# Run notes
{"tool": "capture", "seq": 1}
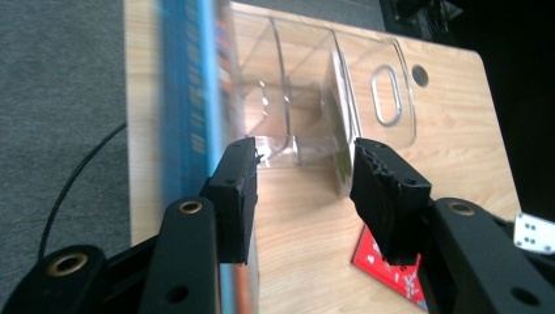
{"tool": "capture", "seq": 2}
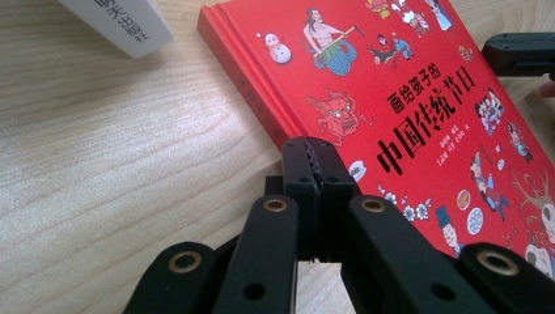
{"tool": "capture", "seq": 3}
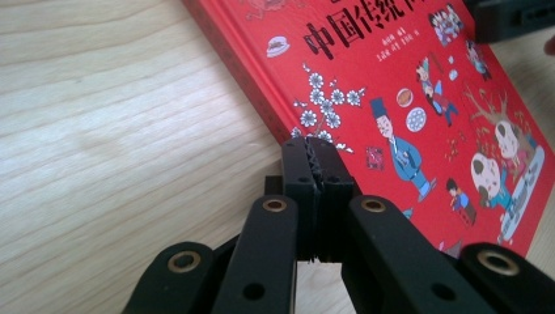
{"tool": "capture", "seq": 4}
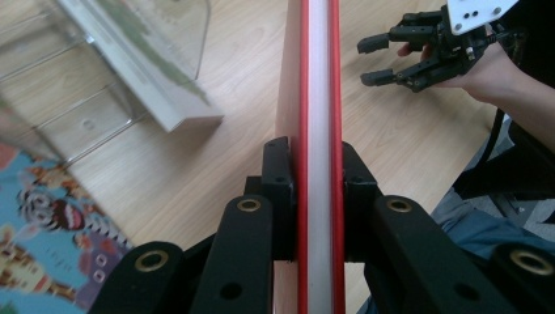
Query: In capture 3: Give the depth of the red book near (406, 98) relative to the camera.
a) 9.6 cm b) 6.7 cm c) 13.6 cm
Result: c
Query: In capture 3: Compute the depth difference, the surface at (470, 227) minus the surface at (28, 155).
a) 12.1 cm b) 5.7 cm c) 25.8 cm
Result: b
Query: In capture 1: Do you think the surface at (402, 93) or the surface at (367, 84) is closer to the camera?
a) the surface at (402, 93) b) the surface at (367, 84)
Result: a
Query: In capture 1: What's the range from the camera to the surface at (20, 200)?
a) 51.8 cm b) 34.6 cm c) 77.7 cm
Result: c
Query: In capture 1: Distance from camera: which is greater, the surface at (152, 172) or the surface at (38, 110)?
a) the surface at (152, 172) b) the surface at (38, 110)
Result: b
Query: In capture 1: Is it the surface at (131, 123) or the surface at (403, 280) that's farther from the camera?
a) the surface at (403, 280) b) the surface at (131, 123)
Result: a
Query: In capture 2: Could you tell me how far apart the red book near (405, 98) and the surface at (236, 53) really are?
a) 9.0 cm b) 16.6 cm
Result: a
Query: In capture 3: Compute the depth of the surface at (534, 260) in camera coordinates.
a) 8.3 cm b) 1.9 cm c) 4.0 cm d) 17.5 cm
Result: d
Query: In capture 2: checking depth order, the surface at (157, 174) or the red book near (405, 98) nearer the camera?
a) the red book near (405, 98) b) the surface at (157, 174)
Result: b
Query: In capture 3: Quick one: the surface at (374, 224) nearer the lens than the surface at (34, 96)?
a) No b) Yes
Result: b
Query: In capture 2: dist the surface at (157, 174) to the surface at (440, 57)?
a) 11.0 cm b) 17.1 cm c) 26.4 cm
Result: b
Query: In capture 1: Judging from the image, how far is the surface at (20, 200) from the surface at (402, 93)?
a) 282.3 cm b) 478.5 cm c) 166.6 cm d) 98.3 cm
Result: d
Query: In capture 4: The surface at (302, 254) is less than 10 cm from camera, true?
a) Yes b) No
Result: a
